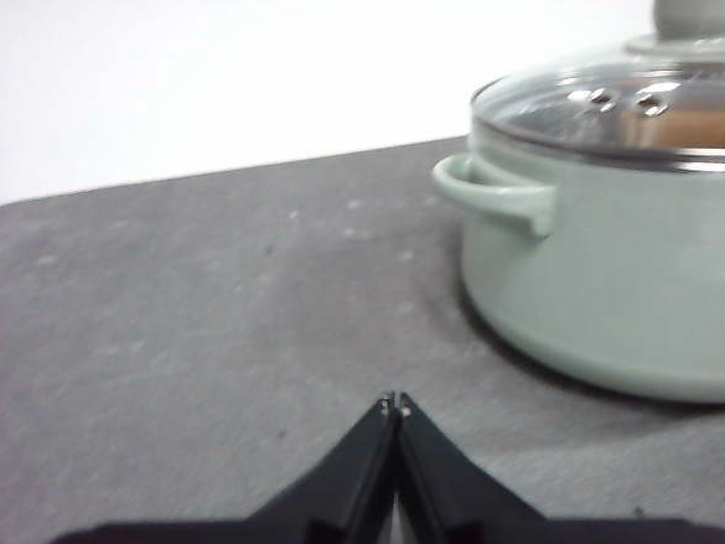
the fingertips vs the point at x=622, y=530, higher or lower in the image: higher
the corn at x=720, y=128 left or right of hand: right
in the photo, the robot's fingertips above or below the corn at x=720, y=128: below
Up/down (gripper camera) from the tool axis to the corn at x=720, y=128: up
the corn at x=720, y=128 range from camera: 0.365 m
